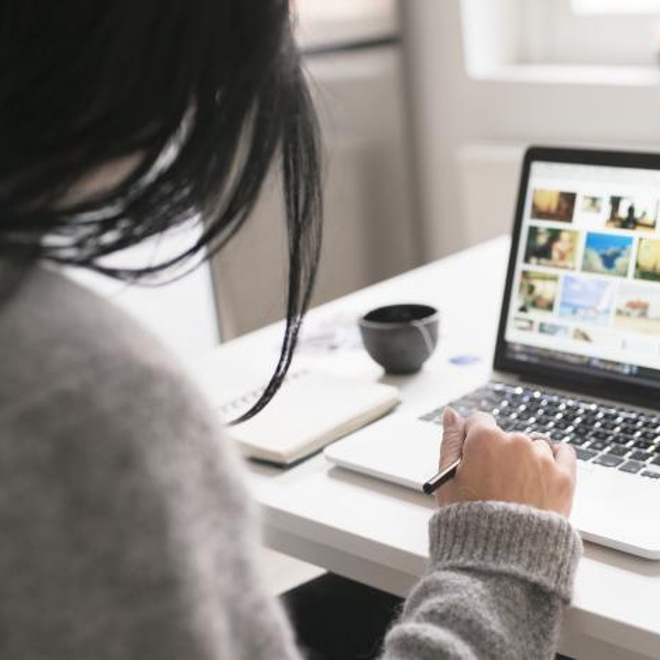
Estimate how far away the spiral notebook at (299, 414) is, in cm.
110.2
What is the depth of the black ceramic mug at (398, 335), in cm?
121.9
